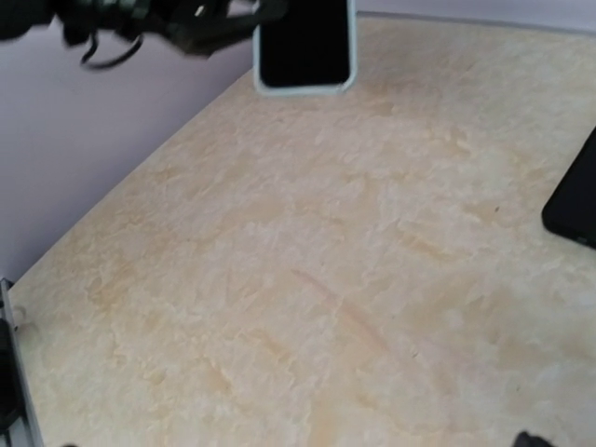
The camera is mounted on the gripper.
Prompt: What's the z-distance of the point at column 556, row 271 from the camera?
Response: That's 12.1 in.

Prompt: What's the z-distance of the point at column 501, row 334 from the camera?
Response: That's 11.7 in.

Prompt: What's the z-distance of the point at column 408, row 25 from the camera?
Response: That's 25.4 in.

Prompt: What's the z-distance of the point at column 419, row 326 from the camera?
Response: That's 13.0 in.

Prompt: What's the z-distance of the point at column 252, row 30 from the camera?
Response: That's 13.5 in.

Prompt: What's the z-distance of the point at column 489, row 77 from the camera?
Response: That's 19.0 in.

